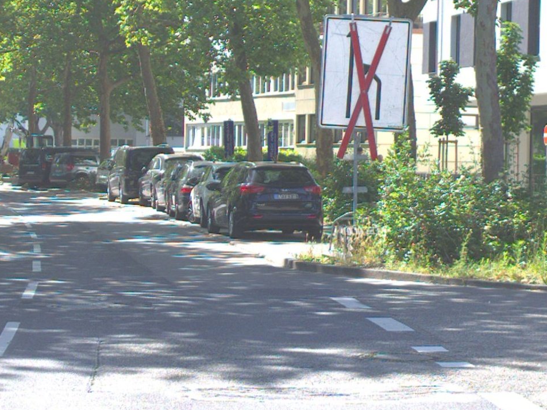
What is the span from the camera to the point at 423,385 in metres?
13.9

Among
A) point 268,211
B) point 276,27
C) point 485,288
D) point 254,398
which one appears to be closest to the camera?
point 254,398

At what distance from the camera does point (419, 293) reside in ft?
74.4

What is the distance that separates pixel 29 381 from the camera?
45.4ft

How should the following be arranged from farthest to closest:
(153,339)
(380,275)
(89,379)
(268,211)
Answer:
(268,211), (380,275), (153,339), (89,379)

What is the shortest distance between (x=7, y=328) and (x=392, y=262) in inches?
352

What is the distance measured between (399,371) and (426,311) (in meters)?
5.30

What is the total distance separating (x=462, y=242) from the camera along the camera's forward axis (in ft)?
83.9

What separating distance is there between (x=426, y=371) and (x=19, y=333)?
13.8ft

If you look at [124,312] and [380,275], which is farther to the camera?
[380,275]

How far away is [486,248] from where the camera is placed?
25.5m

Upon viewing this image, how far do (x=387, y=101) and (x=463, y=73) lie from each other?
121ft

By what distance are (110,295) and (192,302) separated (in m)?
1.57

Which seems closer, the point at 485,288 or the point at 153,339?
the point at 153,339

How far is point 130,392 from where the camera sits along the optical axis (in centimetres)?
1320

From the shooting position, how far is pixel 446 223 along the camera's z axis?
84.1 ft

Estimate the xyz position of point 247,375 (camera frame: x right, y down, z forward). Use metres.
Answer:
(-0.19, 1.24, 14.35)

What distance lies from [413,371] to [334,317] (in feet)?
15.0

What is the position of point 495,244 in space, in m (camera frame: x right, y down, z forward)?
(2.92, 0.52, 25.95)

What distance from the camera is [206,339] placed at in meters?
16.9

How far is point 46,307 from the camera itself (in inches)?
780

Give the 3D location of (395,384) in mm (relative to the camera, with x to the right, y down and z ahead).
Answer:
(858, 1252, 13831)

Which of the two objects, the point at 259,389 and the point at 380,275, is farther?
the point at 380,275
